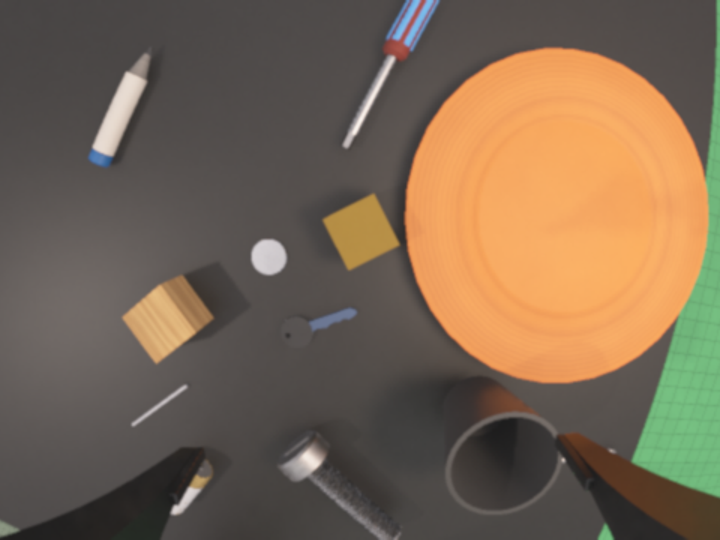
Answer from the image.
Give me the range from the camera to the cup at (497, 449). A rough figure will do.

Approximately 32 cm.

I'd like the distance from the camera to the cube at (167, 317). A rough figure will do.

The depth is 29 cm.

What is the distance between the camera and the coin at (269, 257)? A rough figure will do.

I'd say 32 cm.

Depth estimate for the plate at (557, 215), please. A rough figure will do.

About 31 cm.

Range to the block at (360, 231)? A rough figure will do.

About 29 cm.

